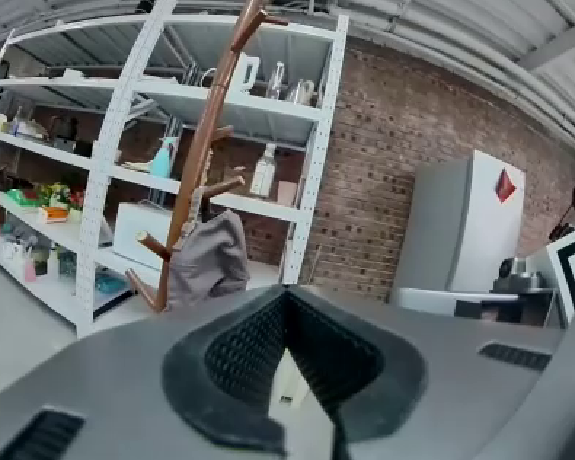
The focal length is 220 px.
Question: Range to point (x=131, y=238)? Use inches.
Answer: 35.1 in

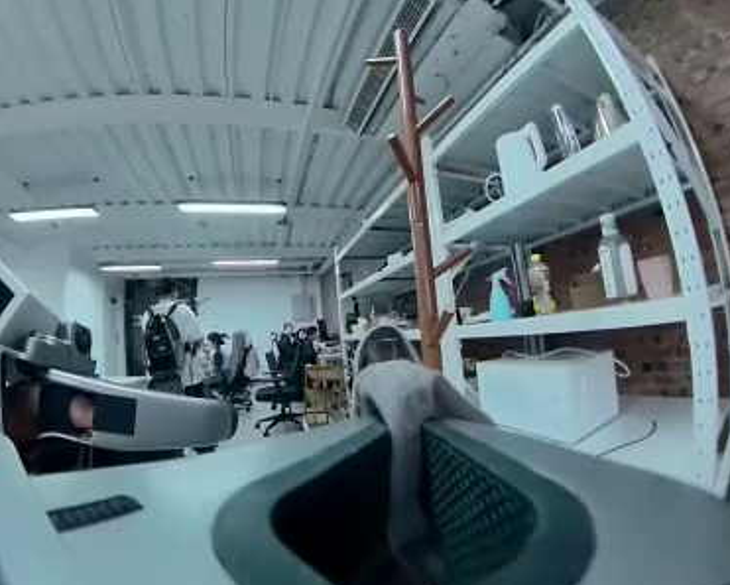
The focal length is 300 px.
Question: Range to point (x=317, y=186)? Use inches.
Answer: 143.8 in

